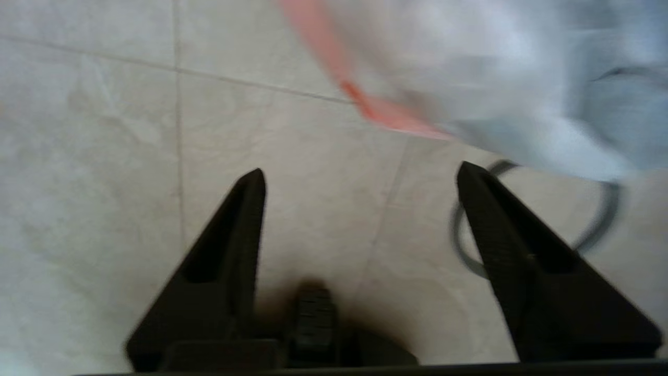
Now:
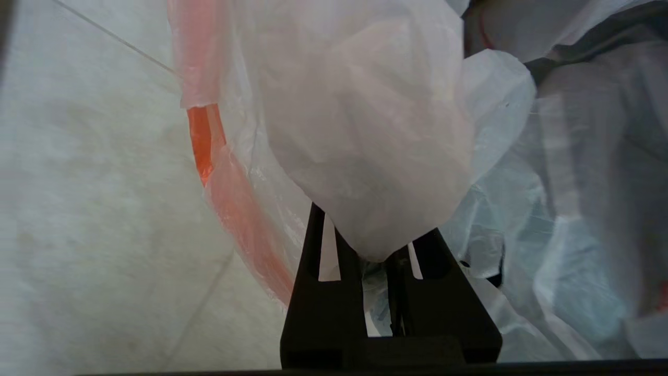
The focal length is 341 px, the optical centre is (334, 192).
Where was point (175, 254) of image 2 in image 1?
[138, 217]
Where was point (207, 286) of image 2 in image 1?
[176, 234]
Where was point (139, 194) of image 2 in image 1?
[83, 179]
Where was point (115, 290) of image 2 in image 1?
[114, 264]
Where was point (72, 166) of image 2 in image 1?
[24, 177]
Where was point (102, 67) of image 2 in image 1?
out of view
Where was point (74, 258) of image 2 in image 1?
[70, 251]
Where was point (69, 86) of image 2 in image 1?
out of view
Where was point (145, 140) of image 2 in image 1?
[61, 132]
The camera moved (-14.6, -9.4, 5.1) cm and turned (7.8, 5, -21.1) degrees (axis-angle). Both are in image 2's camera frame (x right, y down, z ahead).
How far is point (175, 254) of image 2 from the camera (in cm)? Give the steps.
Match in image 1: (138, 217)
Lens distortion: small
With the camera's turn undone = (138, 217) rotated by (-7.8, -5, 21.1) degrees = (91, 183)
Parallax in x = 91 - 175 = -84 px
Pixels from centre = 91 - 334 = -243 px
Depth = (focal length * move right - pixels from centre * move ahead) / parallax = (341 * (-14.6) - (-243) * 5.1) / (-84) = (-4978.6 - (-1239.3)) / (-84) = -3739.3 / (-84) = 44.5 cm
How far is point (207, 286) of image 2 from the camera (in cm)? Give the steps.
Match in image 1: (176, 234)
Lens distortion: small
With the camera's turn undone = (176, 234) rotated by (-7.8, -5, 21.1) degrees = (122, 214)
Parallax in x = 122 - 207 = -85 px
Pixels from centre = 122 - 334 = -212 px
Depth = (focal length * move right - pixels from centre * move ahead) / parallax = (341 * (-14.6) - (-212) * 5.1) / (-85) = (-4978.6 - (-1081.2)) / (-85) = -3897.4 / (-85) = 45.9 cm
